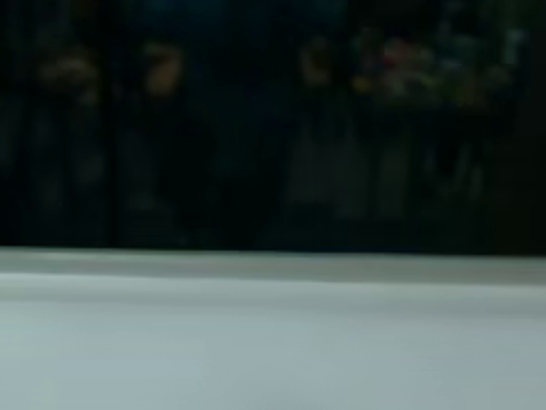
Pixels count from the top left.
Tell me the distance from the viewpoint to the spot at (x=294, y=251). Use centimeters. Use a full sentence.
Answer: From the viewpoint of this photo, the spot at (x=294, y=251) is 67.3 centimeters away.
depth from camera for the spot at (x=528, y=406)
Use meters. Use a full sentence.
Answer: The spot at (x=528, y=406) sits 0.649 meters from the camera.
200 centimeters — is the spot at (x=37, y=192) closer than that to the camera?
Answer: Yes
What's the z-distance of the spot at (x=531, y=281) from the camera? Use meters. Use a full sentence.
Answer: The spot at (x=531, y=281) sits 0.612 meters from the camera.
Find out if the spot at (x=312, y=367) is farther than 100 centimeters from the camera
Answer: No
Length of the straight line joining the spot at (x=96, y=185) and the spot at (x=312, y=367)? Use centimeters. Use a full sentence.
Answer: Between the spot at (x=96, y=185) and the spot at (x=312, y=367), the distance is 24.7 centimeters.
